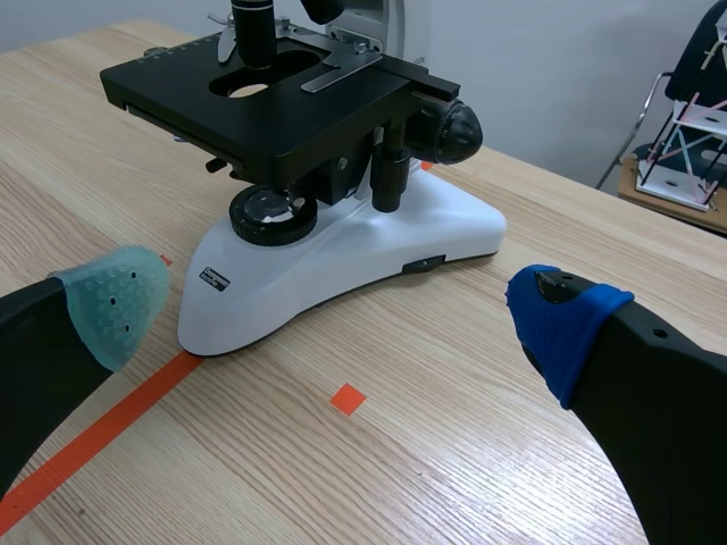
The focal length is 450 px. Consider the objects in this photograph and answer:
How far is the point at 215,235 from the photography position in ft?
1.114

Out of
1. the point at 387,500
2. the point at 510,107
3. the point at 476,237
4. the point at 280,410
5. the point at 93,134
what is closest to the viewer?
the point at 387,500

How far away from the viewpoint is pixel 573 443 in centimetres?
31.1

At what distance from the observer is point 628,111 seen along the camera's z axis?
1250 mm

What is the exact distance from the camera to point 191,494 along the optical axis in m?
0.271

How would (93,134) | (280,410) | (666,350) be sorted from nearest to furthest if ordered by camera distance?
(666,350) → (280,410) → (93,134)

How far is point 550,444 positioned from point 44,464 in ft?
1.093

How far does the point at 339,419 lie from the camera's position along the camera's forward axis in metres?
0.312

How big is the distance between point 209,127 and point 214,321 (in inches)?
5.82

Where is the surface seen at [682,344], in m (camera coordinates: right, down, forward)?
(0.050, 0.012, 0.071)

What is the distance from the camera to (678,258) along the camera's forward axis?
455 millimetres

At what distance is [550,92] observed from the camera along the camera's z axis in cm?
129.9

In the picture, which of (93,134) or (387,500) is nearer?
(387,500)

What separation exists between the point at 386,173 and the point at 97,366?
24.5 centimetres

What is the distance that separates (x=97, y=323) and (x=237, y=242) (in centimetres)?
23.9

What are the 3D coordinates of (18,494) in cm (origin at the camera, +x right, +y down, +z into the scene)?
(-21.2, 13.5, 26.4)

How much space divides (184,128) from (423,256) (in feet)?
0.741

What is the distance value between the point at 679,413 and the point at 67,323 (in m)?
0.110

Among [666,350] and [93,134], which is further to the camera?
[93,134]

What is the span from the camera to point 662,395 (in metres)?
0.072

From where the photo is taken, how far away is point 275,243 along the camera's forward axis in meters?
0.321

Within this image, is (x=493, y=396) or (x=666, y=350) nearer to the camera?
(x=666, y=350)

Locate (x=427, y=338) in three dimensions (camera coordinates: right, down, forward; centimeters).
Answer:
(4.6, 5.6, 36.4)
